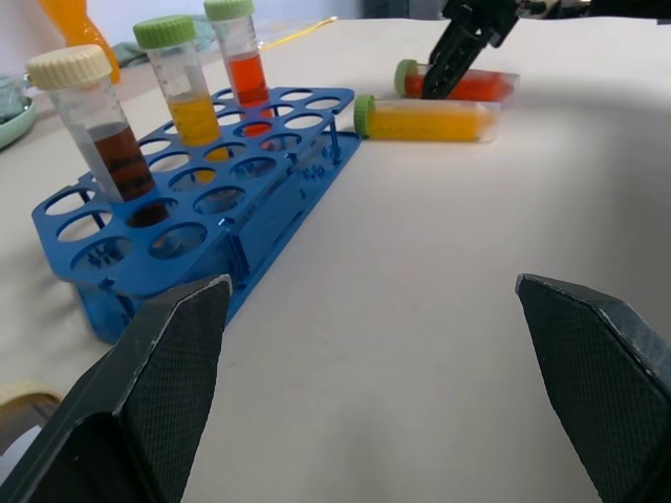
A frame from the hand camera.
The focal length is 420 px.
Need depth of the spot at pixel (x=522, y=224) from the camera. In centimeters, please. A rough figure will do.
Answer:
24cm.
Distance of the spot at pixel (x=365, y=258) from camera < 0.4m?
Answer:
Yes.
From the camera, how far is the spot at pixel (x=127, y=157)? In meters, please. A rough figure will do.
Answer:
0.22m.
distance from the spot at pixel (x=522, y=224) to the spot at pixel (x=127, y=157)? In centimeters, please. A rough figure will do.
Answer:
23cm.
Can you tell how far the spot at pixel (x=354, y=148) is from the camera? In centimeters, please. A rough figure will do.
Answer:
34cm.
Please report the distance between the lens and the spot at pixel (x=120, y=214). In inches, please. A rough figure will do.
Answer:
9in.
